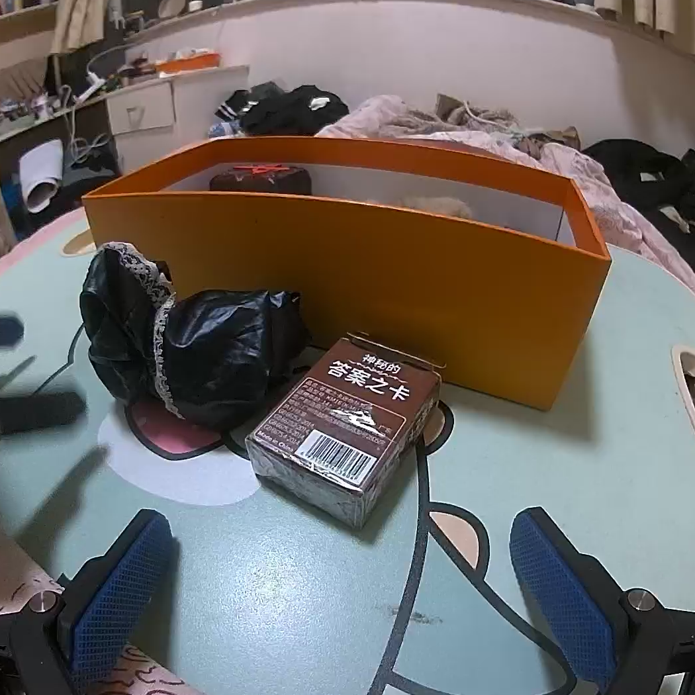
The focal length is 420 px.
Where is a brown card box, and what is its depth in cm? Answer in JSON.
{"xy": [351, 421], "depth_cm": 12.5}
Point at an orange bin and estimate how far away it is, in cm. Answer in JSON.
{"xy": [341, 272], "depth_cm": 14.6}
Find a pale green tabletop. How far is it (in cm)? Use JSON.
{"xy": [275, 609], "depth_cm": 10.7}
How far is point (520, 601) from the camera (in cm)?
10.3
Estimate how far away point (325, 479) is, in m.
0.113
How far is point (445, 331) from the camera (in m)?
0.146
